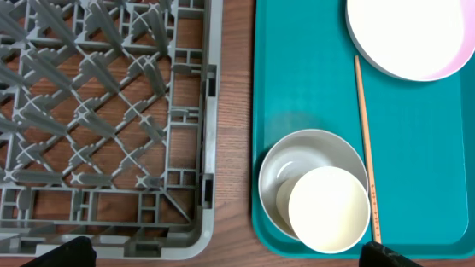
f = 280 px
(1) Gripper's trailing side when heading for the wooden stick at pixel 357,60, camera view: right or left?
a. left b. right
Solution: a
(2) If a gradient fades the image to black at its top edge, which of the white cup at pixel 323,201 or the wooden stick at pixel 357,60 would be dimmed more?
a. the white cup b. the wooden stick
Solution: b
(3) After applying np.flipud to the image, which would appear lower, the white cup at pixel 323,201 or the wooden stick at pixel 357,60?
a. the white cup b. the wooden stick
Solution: b
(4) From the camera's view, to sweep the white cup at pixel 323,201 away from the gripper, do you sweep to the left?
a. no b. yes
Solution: a
